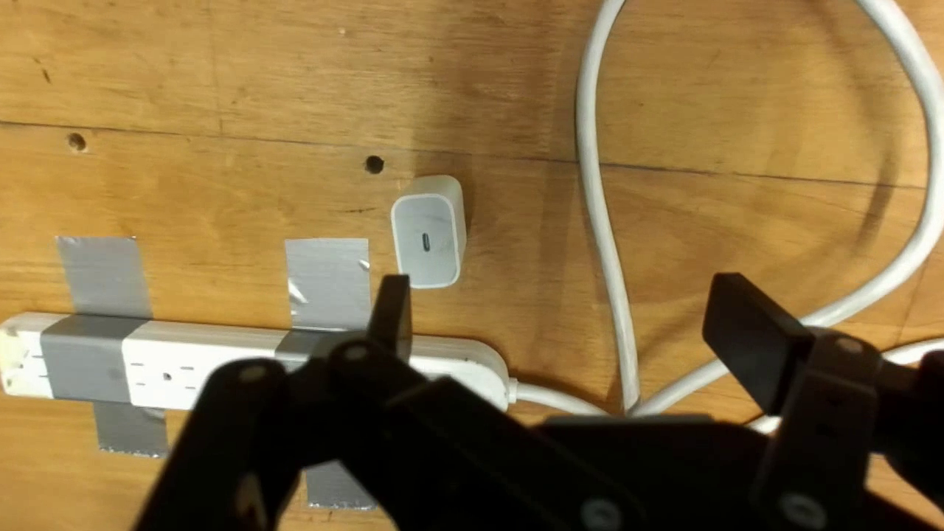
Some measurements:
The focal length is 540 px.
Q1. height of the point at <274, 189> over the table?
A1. 0.0 cm

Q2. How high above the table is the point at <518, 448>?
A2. 20.5 cm

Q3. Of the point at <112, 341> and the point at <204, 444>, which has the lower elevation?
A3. the point at <112, 341>

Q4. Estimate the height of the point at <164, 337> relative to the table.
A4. 1.7 cm

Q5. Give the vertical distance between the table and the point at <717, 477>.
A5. 20.2 cm

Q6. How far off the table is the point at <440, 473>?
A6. 20.4 cm

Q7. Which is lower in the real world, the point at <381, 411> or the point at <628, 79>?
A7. the point at <628, 79>

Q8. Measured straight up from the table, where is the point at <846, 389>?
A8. 18.5 cm

